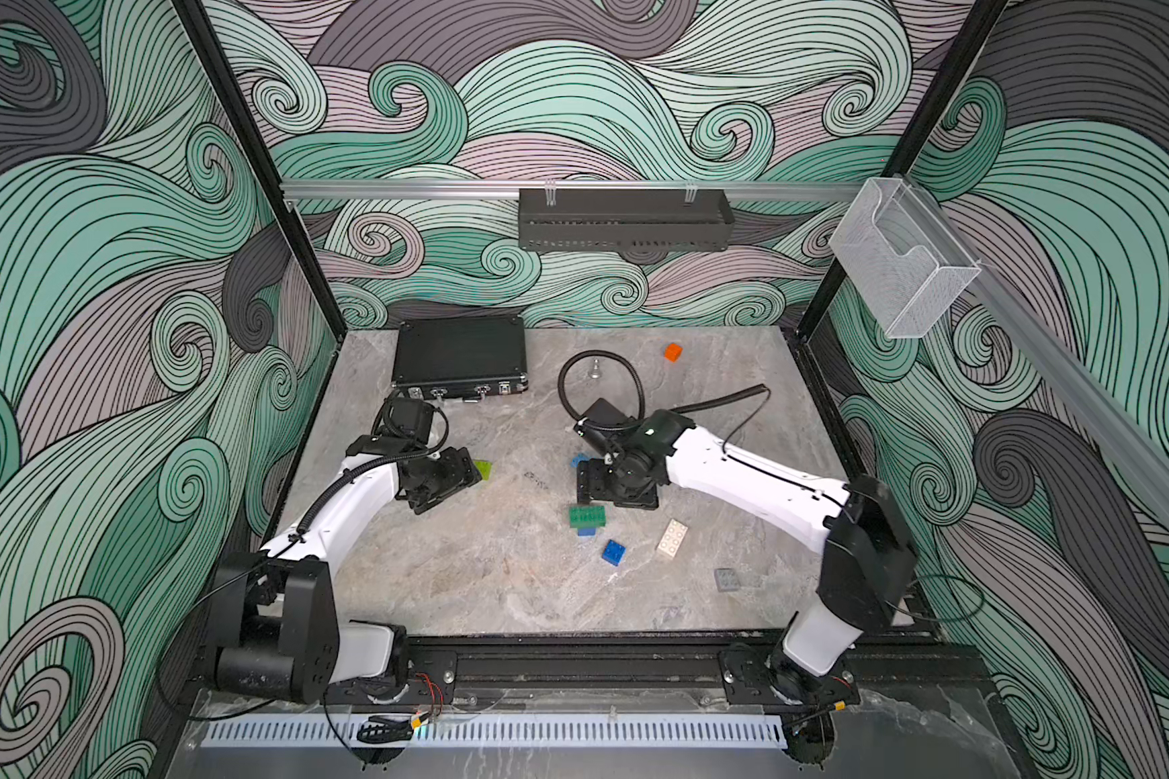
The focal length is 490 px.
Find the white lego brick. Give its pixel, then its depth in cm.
(674, 533), 88.4 cm
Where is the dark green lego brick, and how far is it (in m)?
(580, 517), 0.866 m
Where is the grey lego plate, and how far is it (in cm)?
(727, 579), 83.1 cm
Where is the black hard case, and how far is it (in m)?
(494, 358), 1.105 m
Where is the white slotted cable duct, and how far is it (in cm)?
(225, 730), 70.9 cm
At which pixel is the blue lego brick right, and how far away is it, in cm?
(613, 552), 86.1 cm
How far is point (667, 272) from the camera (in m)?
1.158
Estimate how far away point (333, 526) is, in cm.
48.7
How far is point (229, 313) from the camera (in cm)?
85.7
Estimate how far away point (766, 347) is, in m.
1.212
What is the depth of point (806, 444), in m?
1.028
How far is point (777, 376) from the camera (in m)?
1.149
